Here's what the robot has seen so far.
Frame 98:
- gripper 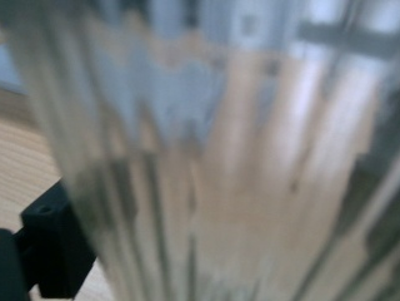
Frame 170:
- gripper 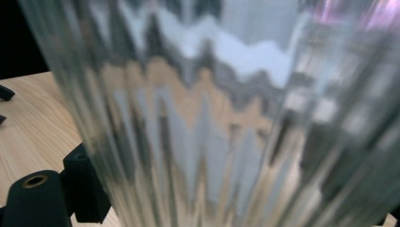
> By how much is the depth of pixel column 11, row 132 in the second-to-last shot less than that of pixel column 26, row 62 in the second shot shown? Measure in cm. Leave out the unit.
76.3
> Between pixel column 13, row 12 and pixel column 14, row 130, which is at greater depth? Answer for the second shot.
pixel column 13, row 12
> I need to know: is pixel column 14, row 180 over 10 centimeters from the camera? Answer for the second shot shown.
yes
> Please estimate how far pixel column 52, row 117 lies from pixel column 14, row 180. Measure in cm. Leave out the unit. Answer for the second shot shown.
15.3
